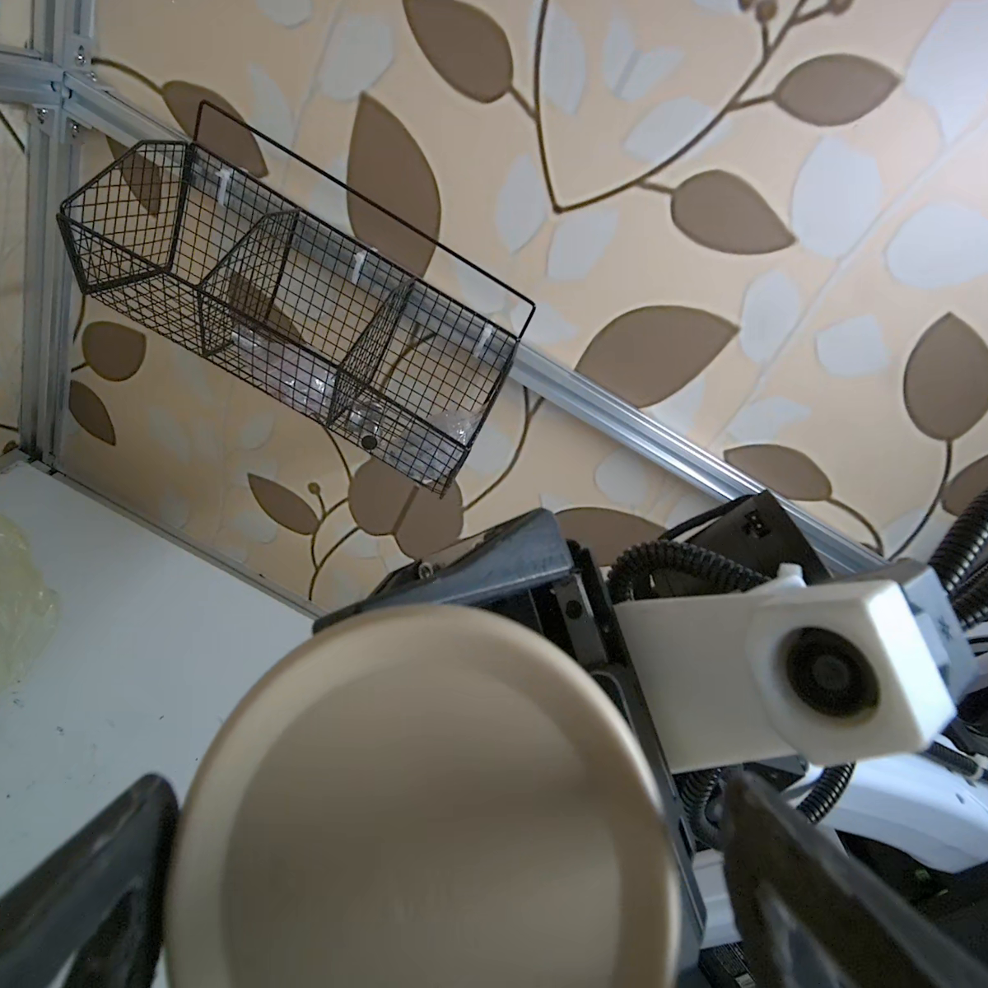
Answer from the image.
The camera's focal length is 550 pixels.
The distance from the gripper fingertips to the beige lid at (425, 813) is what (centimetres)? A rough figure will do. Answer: My estimate: 1 cm.
